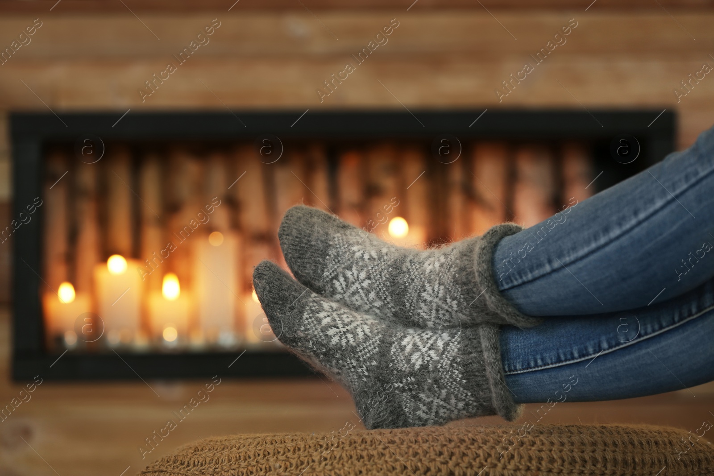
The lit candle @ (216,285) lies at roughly 1.28 meters from the camera.
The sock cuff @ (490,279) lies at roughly 0.65 meters from the camera.
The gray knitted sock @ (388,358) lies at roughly 0.72 meters from the camera.
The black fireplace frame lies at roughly 1.25 meters from the camera.
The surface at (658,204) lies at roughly 0.59 meters from the camera.
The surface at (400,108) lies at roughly 1.27 meters from the camera.
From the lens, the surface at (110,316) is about 1.26 meters away.
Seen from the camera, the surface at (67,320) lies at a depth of 1.25 meters.
